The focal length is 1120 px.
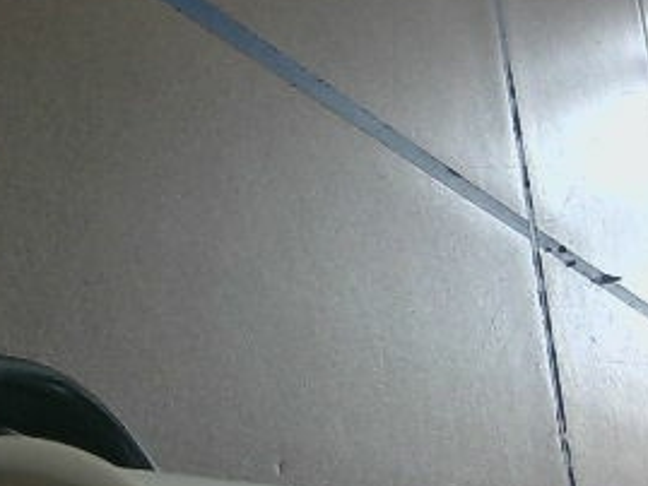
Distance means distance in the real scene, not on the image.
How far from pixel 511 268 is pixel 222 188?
0.796ft

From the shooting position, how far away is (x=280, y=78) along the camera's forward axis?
37.1 cm

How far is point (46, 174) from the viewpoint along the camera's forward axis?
257 millimetres

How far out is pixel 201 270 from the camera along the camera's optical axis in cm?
30.5

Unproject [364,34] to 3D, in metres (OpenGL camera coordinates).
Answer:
(0.016, 0.083, -0.445)

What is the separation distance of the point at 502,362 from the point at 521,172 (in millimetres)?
127

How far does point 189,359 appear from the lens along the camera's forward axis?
0.952ft

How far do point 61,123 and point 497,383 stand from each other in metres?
0.27

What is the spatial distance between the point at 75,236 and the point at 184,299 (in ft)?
0.14

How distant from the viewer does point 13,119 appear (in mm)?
251

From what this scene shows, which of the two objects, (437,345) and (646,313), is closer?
(437,345)

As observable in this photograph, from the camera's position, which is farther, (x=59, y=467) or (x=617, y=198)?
(x=617, y=198)

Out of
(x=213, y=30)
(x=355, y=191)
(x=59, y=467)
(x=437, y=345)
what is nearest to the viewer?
(x=59, y=467)

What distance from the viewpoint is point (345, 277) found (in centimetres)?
38.1

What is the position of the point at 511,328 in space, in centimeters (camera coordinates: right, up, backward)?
(8.4, -3.9, -51.5)

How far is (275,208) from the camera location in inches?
13.77

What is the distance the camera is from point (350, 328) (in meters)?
0.38

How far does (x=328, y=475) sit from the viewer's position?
0.34 metres

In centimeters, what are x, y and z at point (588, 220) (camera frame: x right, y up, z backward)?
(15.7, 1.4, -67.9)

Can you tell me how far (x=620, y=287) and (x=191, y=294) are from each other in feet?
1.51

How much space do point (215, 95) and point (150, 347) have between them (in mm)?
91

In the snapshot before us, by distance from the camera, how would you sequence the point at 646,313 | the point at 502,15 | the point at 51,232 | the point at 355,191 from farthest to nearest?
the point at 646,313 > the point at 502,15 > the point at 355,191 > the point at 51,232

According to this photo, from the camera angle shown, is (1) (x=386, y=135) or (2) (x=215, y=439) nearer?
(2) (x=215, y=439)
